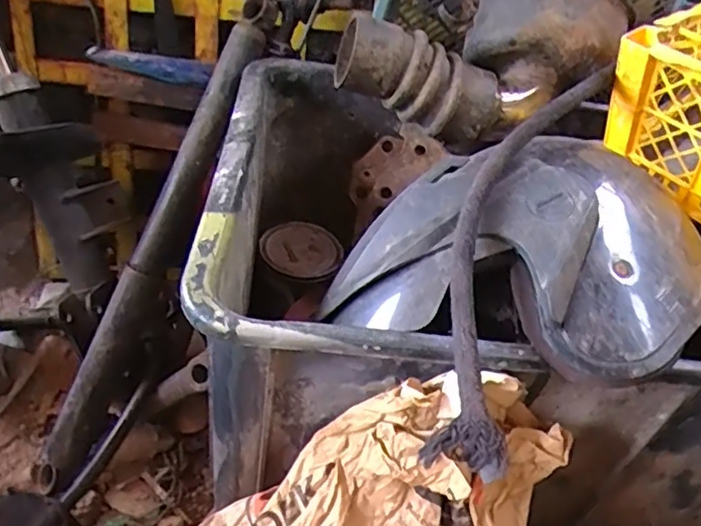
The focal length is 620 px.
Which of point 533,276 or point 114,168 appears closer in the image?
point 533,276

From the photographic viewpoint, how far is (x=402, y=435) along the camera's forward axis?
17.18 inches

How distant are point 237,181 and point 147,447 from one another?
0.394m

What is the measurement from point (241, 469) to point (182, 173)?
32.2 cm

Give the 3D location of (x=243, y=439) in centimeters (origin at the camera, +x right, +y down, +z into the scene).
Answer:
(-8.8, 14.5, 51.1)

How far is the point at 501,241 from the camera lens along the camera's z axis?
432mm

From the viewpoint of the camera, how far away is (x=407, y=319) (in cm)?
43.7

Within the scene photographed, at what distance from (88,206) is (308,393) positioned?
0.406 m

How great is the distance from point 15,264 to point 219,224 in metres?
0.511

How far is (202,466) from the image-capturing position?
0.741m

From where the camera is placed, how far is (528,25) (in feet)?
1.944

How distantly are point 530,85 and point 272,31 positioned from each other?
284 millimetres

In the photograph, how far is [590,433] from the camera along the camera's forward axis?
0.511m

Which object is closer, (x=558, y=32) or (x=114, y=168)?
(x=558, y=32)

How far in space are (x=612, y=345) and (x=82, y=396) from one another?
54.0cm

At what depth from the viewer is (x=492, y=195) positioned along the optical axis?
441 mm

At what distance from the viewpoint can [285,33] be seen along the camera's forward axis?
2.286ft

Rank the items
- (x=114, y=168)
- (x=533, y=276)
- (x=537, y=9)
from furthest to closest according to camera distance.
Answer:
(x=114, y=168) > (x=537, y=9) > (x=533, y=276)

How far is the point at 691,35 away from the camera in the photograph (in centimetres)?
53.6

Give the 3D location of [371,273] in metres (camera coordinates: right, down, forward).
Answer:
(0.016, 0.008, 0.460)

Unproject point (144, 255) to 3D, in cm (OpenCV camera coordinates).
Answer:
(-23.2, -0.9, 69.6)

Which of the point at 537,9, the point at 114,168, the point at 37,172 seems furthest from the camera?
the point at 114,168
